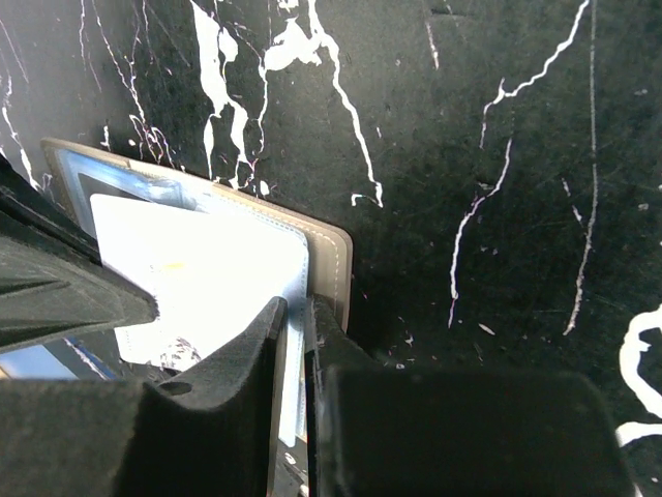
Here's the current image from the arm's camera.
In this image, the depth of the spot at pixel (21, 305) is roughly 175mm.
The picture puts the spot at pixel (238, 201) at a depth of 154mm.
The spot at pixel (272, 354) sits 113mm from the camera.
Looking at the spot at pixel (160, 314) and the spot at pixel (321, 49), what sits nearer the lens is the spot at pixel (321, 49).
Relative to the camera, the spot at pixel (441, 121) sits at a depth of 103mm.
